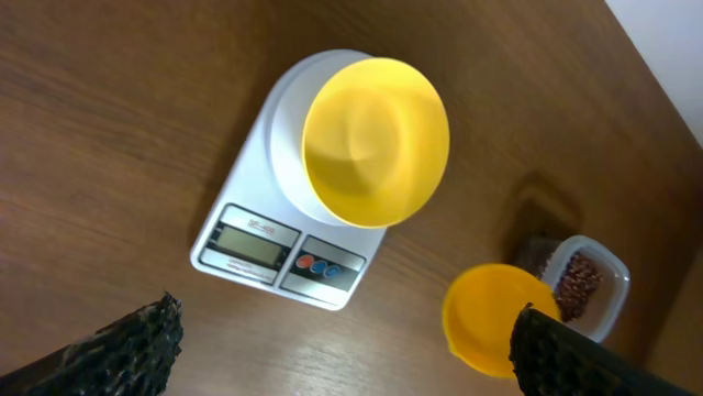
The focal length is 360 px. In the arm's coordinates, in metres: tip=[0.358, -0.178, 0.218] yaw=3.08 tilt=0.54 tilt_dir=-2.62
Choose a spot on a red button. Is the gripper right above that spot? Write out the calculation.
Red button: pixel (303, 262)
Going straight down, the gripper lands at: (232, 199)
Offset right in the picture ≈ 0.059 m
Offset up in the picture ≈ -0.060 m
Picture right, in the arm's axes = (cos(yaw), sin(yaw)) = (cos(3.08), sin(3.08)) = (-0.998, 0.062)
Picture up, in the arm's axes = (-sin(yaw), cos(yaw)) = (-0.062, -0.998)
Move = offset right × picture right + offset up × picture up = 0.059 × (-0.998, 0.062) + (-0.060) × (-0.062, -0.998) = (-0.055, 0.064) m
Target = tip + move = (0.358, -0.178) + (-0.055, 0.064) = (0.303, -0.114) m
Length of the move = √((-0.055)² + 0.064²) = 0.084 m
Lined up (within 0.02 m)? 0.084 ≥ 0.02, so no
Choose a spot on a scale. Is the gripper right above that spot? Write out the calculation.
Scale: pixel (277, 246)
Going straight down, the gripper lands at: (232, 199)
Offset right in the picture ≈ 0.036 m
Offset up in the picture ≈ -0.044 m
Picture right, in the arm's axes = (cos(yaw), sin(yaw)) = (cos(3.08), sin(3.08)) = (-0.998, 0.062)
Picture up, in the arm's axes = (-sin(yaw), cos(yaw)) = (-0.062, -0.998)
Move = offset right × picture right + offset up × picture up = 0.036 × (-0.998, 0.062) + (-0.044) × (-0.062, -0.998) = (-0.033, 0.046) m
Target = tip + move = (0.358, -0.178) + (-0.033, 0.046) = (0.325, -0.132) m
Length of the move = √((-0.033)² + 0.046²) = 0.057 m
Lined up (within 0.02 m)? 0.057 ≥ 0.02, so no
